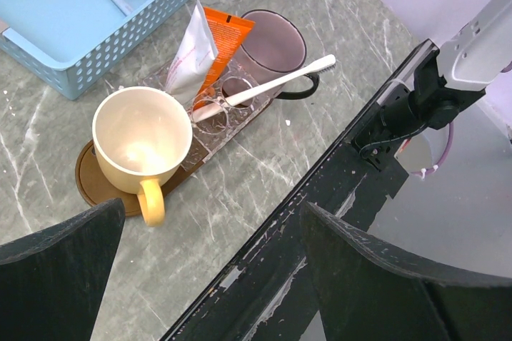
If the purple mug at 275,52 were exchanged with the white tube at 189,59, would the purple mug at 275,52 have to travel rightward in the camera's view? Answer: No
Counting the white tube at 189,59 and the purple mug at 275,52, how many lie further left in the image than the purple mug at 275,52: none or one? Answer: One
With x counting up from the image's left edge, would assigning the orange tube at 225,41's x to the cream mug at 136,138 by mistake give an x that is too small or too large? Answer: Too large
Camera's view: is rightward or leftward the way to push the orange tube at 225,41 so it ends up touching the cream mug at 136,138? Answer: Leftward
Measuring sideways from the tray at 93,180, which edge of the frame, left or right, could a ruler reach only in the longest distance? Answer: Right
If this were one lens of a stereo pair, which would show the larger disparity between left and right images: the purple mug at 275,52 or the white tube at 189,59? Answer: The white tube
